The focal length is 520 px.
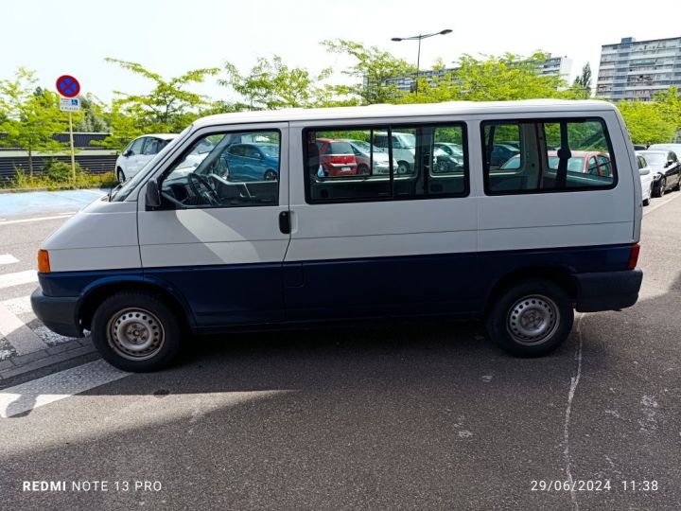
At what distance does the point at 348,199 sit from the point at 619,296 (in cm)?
250

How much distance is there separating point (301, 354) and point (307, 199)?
1.48 metres

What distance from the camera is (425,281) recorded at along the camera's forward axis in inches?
171

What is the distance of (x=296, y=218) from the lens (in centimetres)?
411

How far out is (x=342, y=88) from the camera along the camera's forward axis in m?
20.8

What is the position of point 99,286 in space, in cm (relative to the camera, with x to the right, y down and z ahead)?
(-189, 24, 409)

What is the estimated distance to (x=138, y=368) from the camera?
435 cm

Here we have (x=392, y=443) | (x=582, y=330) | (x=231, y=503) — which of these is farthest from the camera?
(x=582, y=330)

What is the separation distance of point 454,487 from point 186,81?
1819cm

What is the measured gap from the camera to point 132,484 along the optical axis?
9.77 feet

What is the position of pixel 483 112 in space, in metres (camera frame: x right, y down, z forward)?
(1.15, -1.15, 4.20)

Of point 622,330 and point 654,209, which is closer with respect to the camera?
point 622,330

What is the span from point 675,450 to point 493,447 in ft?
3.71

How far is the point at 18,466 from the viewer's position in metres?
3.14

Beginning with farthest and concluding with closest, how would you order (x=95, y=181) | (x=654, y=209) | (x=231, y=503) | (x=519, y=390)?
1. (x=95, y=181)
2. (x=654, y=209)
3. (x=519, y=390)
4. (x=231, y=503)

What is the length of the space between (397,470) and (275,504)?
74cm

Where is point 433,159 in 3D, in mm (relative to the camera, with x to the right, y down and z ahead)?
(747, -770, 4188)

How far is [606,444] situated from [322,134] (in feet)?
9.63

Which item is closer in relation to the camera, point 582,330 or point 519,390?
point 519,390

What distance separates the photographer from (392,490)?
2910 millimetres

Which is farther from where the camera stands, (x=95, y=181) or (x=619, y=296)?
(x=95, y=181)

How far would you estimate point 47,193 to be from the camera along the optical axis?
15.3 m

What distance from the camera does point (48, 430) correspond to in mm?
3541
